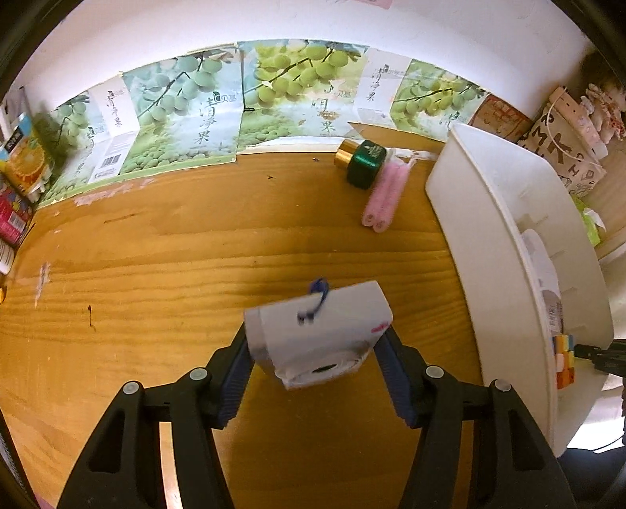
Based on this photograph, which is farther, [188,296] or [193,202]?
[193,202]

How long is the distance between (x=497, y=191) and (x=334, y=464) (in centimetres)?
23.9

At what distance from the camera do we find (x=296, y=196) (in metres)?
0.223

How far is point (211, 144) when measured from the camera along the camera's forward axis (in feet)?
0.798

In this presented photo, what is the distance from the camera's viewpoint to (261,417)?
0.140 meters

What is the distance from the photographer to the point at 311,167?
24.3cm

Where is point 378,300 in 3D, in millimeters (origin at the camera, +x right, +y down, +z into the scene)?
(26, 18, 95)

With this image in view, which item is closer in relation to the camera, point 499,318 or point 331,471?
point 331,471

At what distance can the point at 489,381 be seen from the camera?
0.500 ft

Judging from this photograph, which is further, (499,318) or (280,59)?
(280,59)

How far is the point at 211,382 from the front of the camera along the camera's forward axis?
69mm

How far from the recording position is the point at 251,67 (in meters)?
0.225

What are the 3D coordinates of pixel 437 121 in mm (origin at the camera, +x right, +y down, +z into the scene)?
(204, -222, 324)

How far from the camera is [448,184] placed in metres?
0.202

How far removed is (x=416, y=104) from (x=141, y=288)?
0.415 meters

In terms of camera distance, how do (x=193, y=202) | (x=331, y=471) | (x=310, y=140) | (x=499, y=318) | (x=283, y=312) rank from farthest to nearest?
(x=310, y=140)
(x=193, y=202)
(x=499, y=318)
(x=331, y=471)
(x=283, y=312)

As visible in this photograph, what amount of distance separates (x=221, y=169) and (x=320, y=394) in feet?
0.740

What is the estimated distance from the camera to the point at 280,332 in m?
0.086

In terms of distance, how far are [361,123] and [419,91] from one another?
11.0 centimetres

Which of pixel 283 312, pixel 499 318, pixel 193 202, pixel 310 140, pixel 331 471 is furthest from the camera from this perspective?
pixel 310 140

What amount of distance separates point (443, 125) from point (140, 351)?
495 mm

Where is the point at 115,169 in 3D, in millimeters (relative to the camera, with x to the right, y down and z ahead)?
(-246, -109, 217)

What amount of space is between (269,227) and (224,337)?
9.7cm
